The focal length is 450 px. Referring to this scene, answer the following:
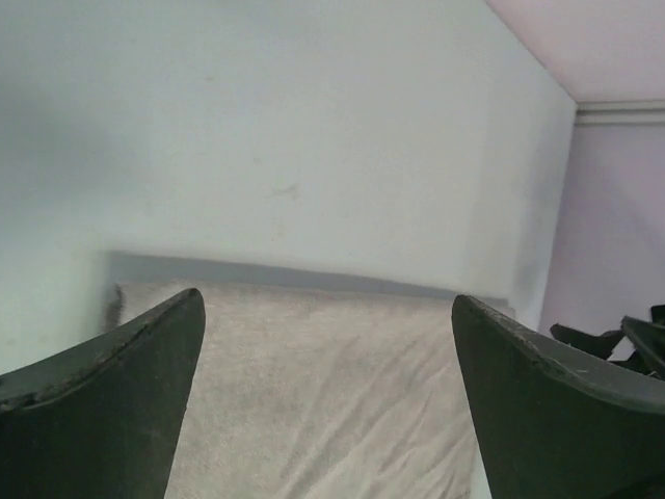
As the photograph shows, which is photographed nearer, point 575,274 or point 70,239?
point 70,239

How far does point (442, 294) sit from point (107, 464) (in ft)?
1.037

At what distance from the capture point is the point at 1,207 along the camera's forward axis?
0.125 metres

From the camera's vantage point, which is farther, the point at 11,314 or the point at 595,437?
the point at 11,314

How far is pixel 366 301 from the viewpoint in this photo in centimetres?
28.2

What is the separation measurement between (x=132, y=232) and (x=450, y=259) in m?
0.272

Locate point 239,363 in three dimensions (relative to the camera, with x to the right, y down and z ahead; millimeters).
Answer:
(-43, 53, 207)

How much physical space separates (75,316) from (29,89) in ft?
0.232

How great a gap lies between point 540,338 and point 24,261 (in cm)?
14.4

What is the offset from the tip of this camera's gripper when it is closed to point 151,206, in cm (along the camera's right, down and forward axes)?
(-6.3, -3.4, 1.0)

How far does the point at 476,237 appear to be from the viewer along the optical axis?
1.326ft

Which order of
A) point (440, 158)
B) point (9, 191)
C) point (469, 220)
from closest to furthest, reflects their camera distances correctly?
point (9, 191) < point (440, 158) < point (469, 220)

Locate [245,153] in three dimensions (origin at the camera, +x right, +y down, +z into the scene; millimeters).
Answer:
(-37, -40, 188)

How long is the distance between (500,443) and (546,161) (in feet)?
1.638

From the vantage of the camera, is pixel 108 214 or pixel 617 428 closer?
pixel 617 428

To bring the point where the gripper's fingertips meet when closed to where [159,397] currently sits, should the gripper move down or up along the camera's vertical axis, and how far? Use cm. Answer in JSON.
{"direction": "down", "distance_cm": 1.9}

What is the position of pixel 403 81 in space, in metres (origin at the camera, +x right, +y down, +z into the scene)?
(0.043, -0.101, 0.269)

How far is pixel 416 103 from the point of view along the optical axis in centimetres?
28.3

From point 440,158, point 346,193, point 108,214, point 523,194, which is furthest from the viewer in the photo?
point 523,194

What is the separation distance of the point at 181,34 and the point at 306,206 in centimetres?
9.4

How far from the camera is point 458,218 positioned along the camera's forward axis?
0.367m

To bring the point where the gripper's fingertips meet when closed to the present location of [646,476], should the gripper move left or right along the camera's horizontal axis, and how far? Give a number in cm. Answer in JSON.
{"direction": "right", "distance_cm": 4.5}

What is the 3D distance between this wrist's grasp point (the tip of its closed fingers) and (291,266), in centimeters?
7.6

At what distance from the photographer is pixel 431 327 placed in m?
0.366

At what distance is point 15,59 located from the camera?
0.121 m

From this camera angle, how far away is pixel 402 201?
11.57 inches

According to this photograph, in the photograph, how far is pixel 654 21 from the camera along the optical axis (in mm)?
372
